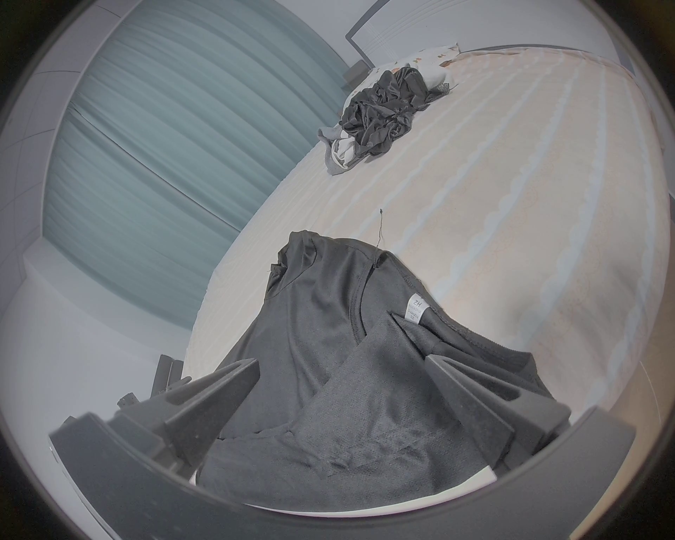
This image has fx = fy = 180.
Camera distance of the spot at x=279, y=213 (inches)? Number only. 27.2
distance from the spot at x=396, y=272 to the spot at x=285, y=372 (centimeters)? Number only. 19.3
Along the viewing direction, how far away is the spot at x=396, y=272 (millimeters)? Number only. 191
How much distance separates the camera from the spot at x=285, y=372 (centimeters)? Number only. 22.1
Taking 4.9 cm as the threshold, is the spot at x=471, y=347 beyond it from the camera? Yes.
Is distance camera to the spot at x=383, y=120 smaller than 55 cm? Yes.
